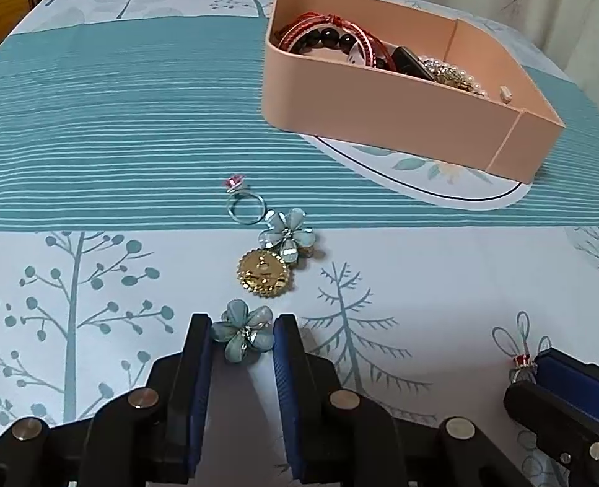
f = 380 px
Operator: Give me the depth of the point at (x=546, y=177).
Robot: 22.7 centimeters
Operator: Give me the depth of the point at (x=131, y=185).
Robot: 16.1 centimeters
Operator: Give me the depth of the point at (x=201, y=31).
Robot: 26.0 centimeters
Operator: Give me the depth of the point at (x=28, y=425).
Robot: 5.9 centimeters
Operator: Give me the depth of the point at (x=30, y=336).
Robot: 11.2 centimeters
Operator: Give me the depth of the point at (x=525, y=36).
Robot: 45.8 centimeters
